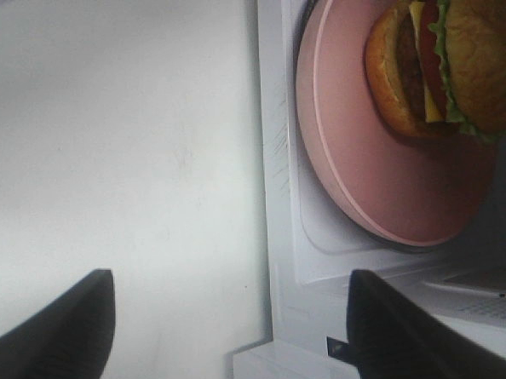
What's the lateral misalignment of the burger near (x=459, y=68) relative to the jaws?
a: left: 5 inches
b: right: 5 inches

b

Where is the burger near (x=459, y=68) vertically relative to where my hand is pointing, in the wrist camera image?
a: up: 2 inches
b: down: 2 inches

a

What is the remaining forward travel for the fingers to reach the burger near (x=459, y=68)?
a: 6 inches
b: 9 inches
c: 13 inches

a

